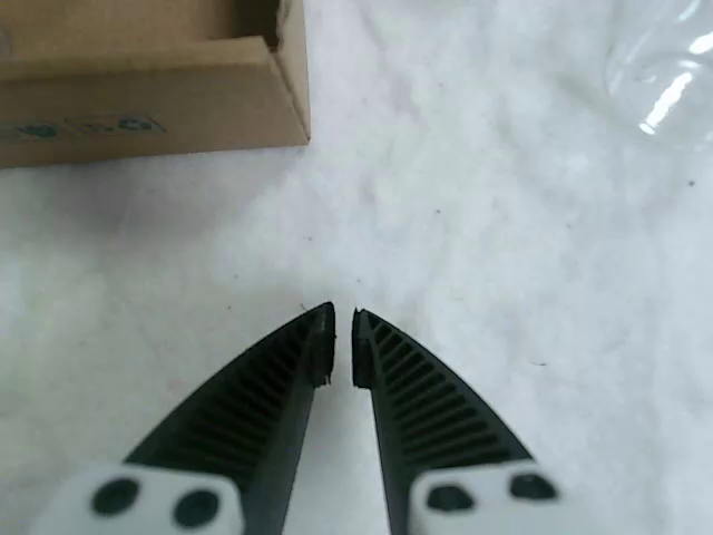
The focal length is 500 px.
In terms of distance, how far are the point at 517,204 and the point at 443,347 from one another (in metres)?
0.049

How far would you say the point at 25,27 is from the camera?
0.173 metres

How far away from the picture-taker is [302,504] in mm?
147

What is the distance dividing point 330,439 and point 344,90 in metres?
0.109

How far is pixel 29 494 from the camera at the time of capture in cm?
15.4

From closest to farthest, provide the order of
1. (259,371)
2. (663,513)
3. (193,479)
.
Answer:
(193,479)
(259,371)
(663,513)

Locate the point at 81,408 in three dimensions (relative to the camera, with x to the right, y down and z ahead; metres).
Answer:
(-0.082, 0.046, 0.156)

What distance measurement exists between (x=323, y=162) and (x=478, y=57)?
60 millimetres

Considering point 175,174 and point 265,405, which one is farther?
point 175,174

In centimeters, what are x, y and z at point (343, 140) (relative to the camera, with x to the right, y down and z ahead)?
(-0.2, -3.8, 16.2)

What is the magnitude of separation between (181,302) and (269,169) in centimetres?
5.0

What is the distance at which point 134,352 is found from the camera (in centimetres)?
15.8

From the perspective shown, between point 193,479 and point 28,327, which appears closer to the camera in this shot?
point 193,479

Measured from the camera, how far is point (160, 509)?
67 mm

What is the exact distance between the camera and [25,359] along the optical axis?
0.523 ft

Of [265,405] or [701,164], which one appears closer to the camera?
[265,405]

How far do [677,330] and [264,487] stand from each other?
0.129m

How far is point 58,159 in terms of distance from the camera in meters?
0.161

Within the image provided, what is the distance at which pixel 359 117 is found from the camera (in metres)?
0.163

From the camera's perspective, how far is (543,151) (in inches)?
6.22

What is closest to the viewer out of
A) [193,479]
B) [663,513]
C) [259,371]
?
[193,479]

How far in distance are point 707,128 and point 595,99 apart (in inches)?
1.37

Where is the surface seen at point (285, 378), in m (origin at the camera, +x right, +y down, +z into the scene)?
(-0.013, 0.024, 0.104)
